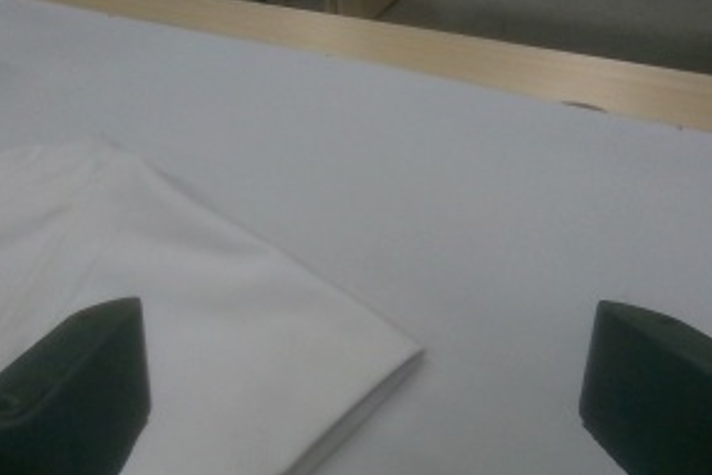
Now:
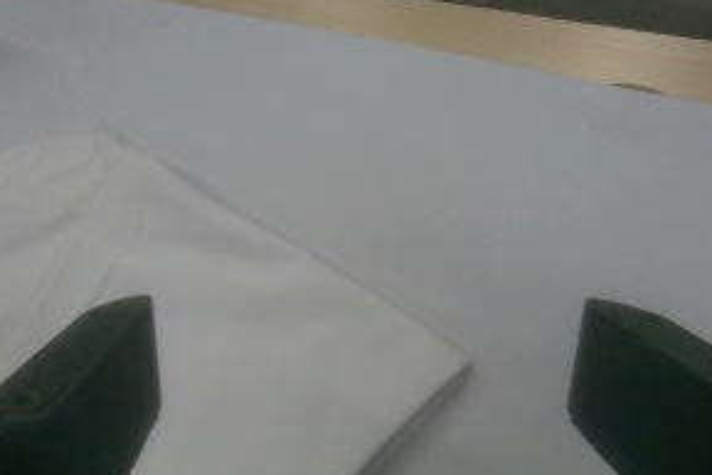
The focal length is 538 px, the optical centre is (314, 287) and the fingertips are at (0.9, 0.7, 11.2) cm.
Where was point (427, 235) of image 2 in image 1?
[392, 238]
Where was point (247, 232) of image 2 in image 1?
[226, 231]
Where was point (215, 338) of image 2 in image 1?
[193, 325]
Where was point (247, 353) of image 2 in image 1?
[222, 339]
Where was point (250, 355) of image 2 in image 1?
[224, 342]
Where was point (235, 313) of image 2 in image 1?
[212, 304]
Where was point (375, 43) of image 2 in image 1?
[348, 63]
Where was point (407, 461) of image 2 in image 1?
[361, 437]
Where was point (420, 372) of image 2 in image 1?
[376, 359]
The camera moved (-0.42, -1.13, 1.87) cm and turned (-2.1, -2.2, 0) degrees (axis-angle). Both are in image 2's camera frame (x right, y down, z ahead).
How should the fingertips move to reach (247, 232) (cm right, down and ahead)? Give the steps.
Match in image 1: (226, 231)
Lens distortion: small
Corrected for the turn = (226, 231) rotated by (2.1, 2.2, 0) degrees = (247, 211)
Disparity in y = 211 - 232 = -21 px
Pixels from centre = 211 - 287 = -76 px
Depth = (focal length * move down - pixels from centre * move ahead) / disparity = (538 * (-1.13) - (-76) * 1.87) / (-21) = (-607.94 - (-142.12)) / (-21) = -465.82 / (-21) = 22.2 cm
Right of the camera = (x - centre x) * depth / focal length = (247 - 314) * 22.2 / 538 = -2.8 cm
Down from the camera = (y - centre y) * depth / focal length = (232 - 287) * 22.2 / 538 = -2.3 cm
From the fingertips = (right, down, depth) - fingertips = (-2.8, -2.3, 22.2) - (0.9, 0.7, 11.2) = (-3.7, -3.0, 11.0) cm
Would the fingertips close on that exact spot? no
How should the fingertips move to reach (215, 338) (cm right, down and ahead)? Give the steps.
Match in image 1: (193, 325)
Lens distortion: small
Corrected for the turn = (193, 325) rotated by (2.1, 2.2, 0) degrees = (215, 305)
Disparity in y = 305 - 338 = -33 px
Pixels from centre = 305 - 287 = 18 px
Depth = (focal length * move down - pixels from centre * move ahead) / disparity = (538 * (-1.13) - 18 * 1.87) / (-33) = (-607.94 - 33.66) / (-33) = -641.6 / (-33) = 19.4 cm
Right of the camera = (x - centre x) * depth / focal length = (215 - 314) * 19.4 / 538 = -3.6 cm
Down from the camera = (y - centre y) * depth / focal length = (338 - 287) * 19.4 / 538 = 1.8 cm
From the fingertips = (right, down, depth) - fingertips = (-3.6, 1.8, 19.4) - (0.9, 0.7, 11.2) = (-4.5, 1.1, 8.2) cm
Would the fingertips close on that exact spot? no
